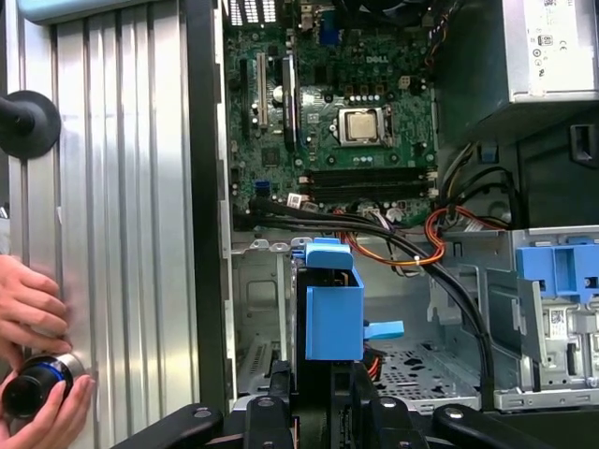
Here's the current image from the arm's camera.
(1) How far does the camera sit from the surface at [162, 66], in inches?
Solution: 17.8 inches.
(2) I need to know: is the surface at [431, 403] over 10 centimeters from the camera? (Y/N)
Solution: Y.
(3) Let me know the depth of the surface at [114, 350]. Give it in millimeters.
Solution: 444 millimeters.
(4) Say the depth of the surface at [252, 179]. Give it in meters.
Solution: 0.433 meters.
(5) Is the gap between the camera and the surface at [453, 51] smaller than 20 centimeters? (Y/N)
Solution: N.
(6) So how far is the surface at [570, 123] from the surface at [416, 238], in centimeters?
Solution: 18.6 centimeters.
